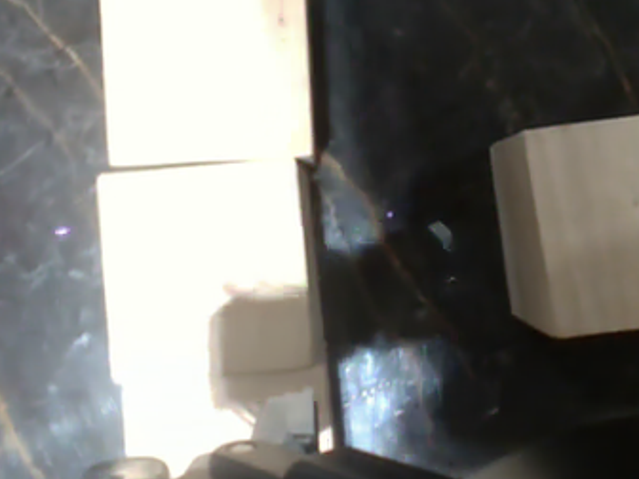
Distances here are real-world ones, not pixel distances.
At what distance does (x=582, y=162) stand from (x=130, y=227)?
0.130m

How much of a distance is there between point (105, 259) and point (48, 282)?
0.069 meters

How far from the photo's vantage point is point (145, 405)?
0.807 feet

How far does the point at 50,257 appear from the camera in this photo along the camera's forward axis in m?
0.304

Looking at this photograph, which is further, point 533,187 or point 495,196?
point 495,196

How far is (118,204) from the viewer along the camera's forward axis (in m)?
0.245

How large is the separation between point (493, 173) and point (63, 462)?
0.595 feet

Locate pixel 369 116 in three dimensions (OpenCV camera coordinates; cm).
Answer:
(1.8, -4.3, 30.2)

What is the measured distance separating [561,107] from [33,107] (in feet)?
0.610

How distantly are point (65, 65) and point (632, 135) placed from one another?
19.0 centimetres

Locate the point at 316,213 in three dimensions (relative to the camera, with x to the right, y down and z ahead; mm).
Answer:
(-1, -9, 303)

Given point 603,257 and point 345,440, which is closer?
point 603,257

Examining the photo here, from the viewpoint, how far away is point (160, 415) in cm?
24.6

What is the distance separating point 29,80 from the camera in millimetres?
302

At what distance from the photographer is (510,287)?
0.976 ft

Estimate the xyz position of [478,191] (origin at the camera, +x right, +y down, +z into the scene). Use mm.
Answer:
(56, -17, 302)

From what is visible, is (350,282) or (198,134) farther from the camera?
(350,282)

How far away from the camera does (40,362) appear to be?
30.5 cm

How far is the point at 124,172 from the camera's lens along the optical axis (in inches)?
9.63

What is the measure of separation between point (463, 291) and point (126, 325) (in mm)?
120

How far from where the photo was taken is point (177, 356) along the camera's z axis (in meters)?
0.245
